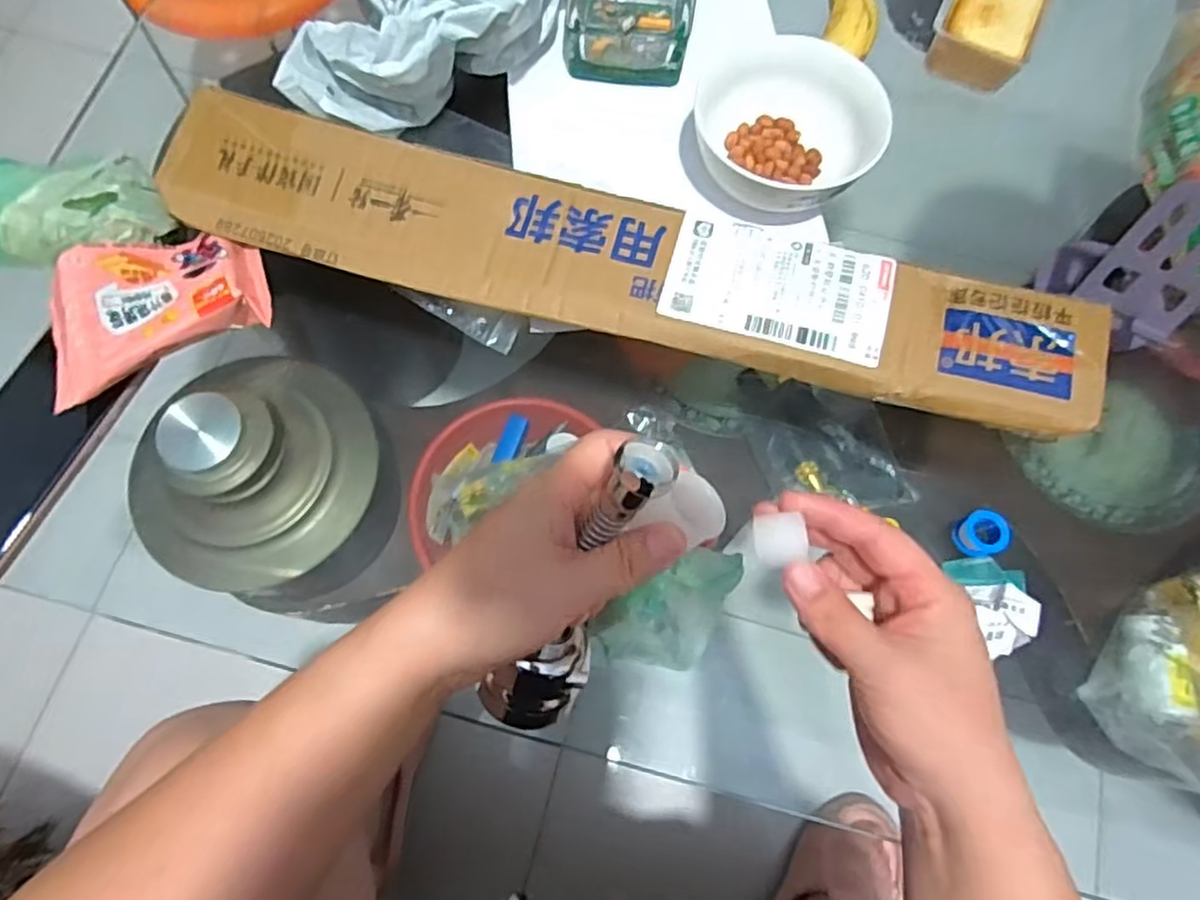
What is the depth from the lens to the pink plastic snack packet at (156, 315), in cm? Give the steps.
Edge pixels: (52, 338), (259, 251)
Physical size parallel to the image plane: about 13.6 cm
Size in the image = sqrt((259 - 52)^2 + (338 - 251)^2) = 225 px
Focal length: about 680 px
Depth = focal length * physical size / size in the image = 680 * 13.6 / 225 = 41.1 cm
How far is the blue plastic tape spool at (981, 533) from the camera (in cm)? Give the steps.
Edge pixels: (951, 534), (1012, 534)
Physical size parallel to the image plane: about 3.6 cm
Size in the image = 1012 - 951 = 61 px
Depth = focal length * physical size / size in the image = 680 * 3.6 / 61 = 40.1 cm
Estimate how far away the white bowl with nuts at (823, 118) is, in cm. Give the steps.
Edge pixels: (692, 121), (893, 121)
Physical size parallel to the image plane: about 13.4 cm
Size in the image = 893 - 692 = 201 px
Depth = focal length * physical size / size in the image = 680 * 13.4 / 201 = 45.3 cm
